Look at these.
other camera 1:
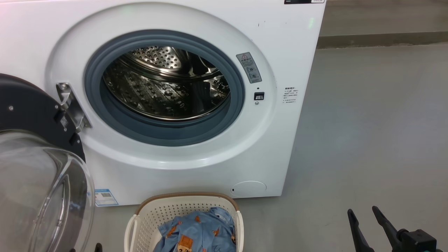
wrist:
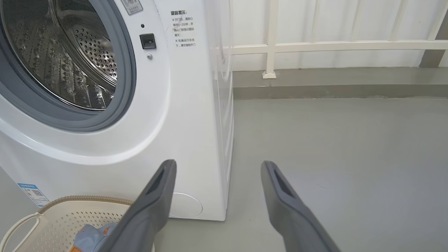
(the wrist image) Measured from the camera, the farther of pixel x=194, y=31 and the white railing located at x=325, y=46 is the white railing located at x=325, y=46.
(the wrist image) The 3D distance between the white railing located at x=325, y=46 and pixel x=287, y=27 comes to 21 centimetres.
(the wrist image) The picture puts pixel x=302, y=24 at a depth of 108 centimetres.
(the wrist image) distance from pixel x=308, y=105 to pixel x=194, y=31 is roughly 86 centimetres
